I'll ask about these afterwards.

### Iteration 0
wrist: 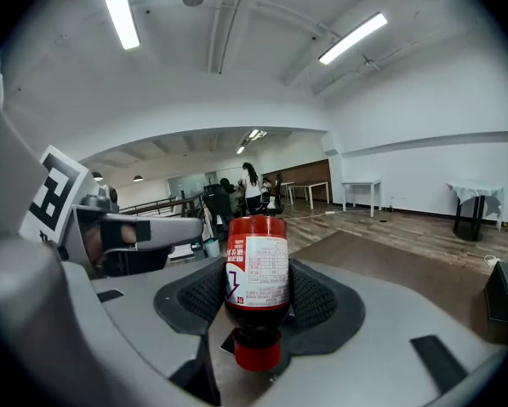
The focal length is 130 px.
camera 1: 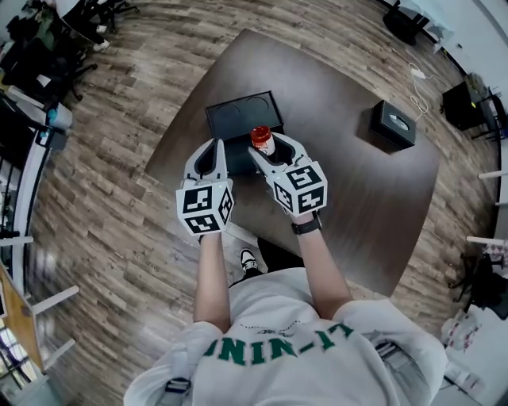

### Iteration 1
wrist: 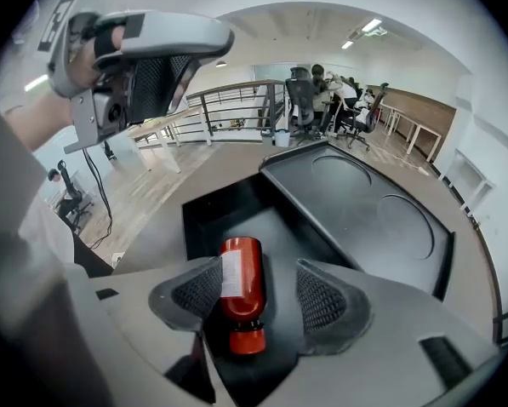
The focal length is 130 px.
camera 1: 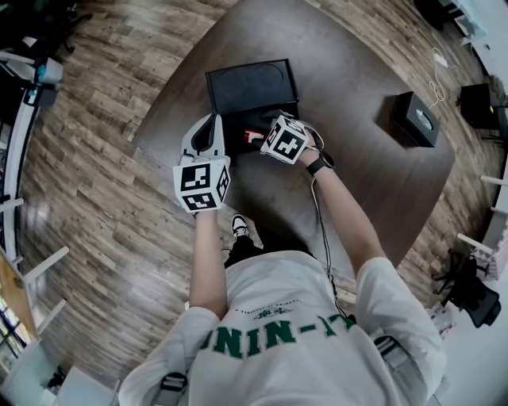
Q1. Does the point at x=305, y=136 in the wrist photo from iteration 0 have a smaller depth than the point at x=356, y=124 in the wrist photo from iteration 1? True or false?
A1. False

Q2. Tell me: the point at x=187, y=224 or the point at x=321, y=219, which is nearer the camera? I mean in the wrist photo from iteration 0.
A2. The point at x=187, y=224

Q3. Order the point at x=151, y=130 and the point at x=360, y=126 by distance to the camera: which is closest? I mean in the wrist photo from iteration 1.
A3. The point at x=151, y=130

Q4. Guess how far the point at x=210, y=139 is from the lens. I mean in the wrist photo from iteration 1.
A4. 8.9 ft

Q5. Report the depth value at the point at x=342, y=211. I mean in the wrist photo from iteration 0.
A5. 10.5 ft

